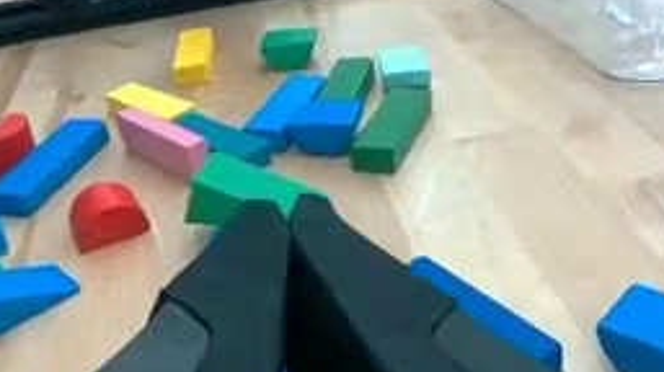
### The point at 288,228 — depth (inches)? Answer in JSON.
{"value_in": 3.8}

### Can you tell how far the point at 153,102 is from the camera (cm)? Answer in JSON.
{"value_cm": 53.3}

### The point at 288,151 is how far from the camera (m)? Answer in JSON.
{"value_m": 0.485}

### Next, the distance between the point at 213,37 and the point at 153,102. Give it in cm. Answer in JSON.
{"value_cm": 14.8}

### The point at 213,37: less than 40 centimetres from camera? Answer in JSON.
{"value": false}

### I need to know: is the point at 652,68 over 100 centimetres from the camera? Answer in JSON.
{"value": false}

